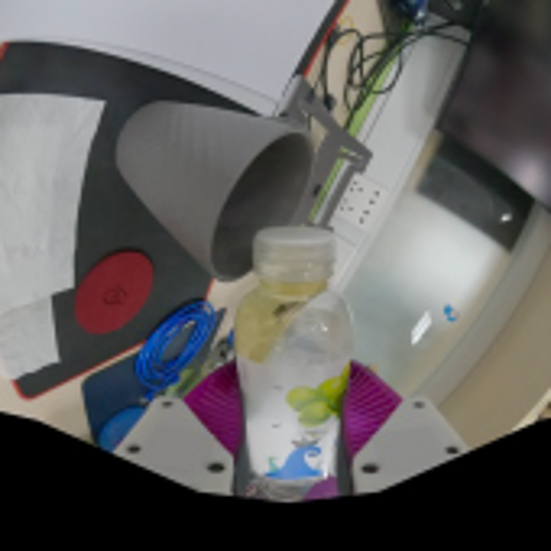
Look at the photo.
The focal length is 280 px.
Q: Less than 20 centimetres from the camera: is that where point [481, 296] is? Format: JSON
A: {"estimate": false}
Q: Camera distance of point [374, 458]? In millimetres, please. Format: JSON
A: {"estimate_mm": 65}
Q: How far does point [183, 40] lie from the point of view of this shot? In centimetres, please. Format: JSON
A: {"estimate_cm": 11.8}
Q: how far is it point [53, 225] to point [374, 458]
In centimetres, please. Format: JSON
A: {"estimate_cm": 18.9}
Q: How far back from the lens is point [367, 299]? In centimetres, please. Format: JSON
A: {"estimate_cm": 53.5}
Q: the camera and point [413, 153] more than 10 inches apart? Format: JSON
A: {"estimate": true}
